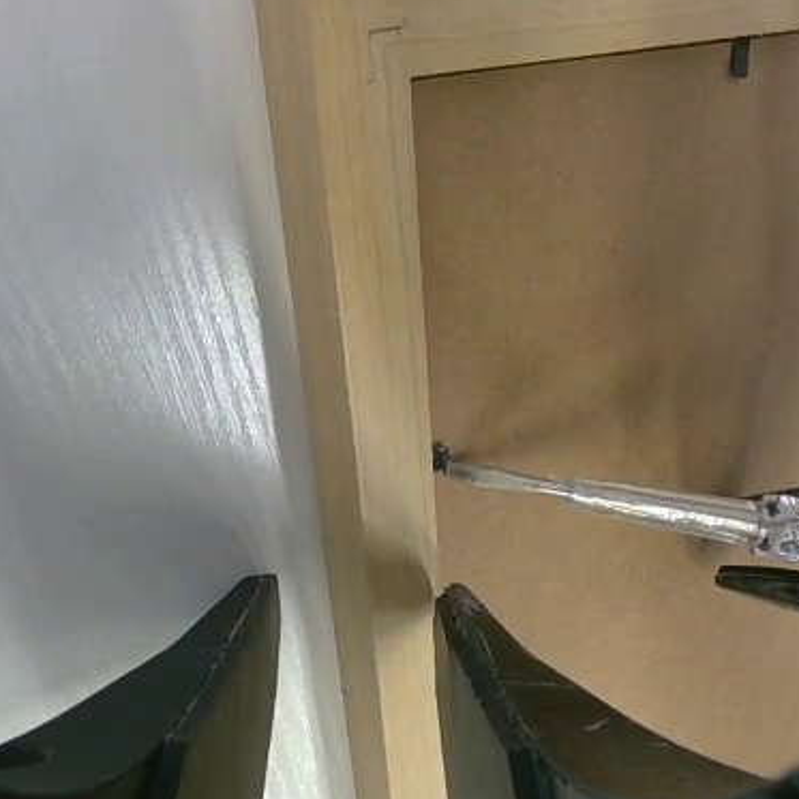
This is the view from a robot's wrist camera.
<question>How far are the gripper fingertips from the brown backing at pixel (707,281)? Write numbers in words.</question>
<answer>one hundred one millimetres</answer>
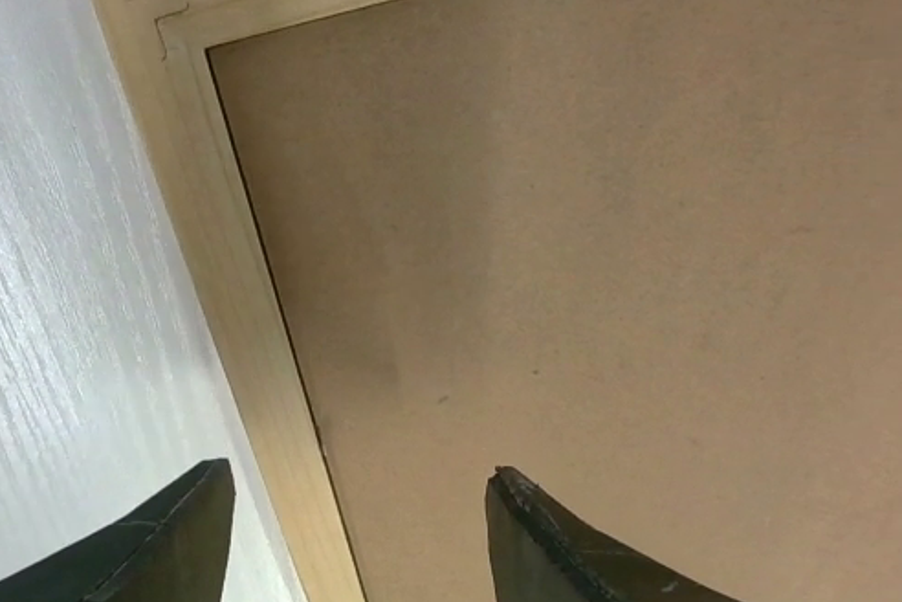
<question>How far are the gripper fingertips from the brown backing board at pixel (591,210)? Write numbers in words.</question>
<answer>eighty-one millimetres</answer>
